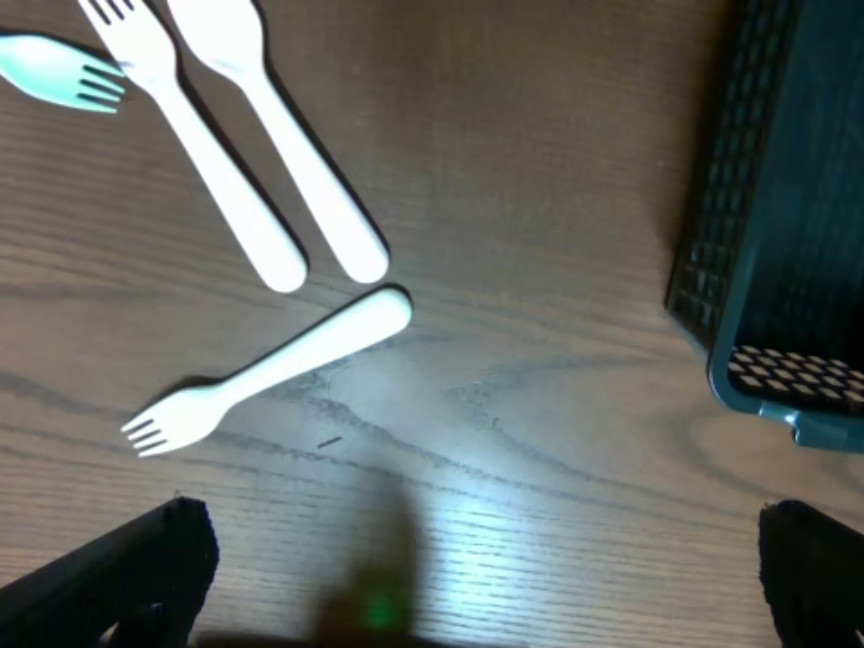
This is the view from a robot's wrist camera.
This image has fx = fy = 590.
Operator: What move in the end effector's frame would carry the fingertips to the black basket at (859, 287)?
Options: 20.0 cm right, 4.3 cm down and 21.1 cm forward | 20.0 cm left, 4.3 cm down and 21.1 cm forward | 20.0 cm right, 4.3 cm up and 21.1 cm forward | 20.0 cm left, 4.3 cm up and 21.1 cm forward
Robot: 20.0 cm right, 4.3 cm down and 21.1 cm forward
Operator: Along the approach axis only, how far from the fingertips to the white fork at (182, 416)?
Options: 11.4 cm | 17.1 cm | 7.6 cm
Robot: 17.1 cm
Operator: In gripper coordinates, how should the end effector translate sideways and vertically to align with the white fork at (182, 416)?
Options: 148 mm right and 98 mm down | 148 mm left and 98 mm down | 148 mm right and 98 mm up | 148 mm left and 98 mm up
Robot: 148 mm left and 98 mm down
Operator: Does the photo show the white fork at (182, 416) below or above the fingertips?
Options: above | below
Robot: above
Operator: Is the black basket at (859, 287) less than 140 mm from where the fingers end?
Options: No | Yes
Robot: No
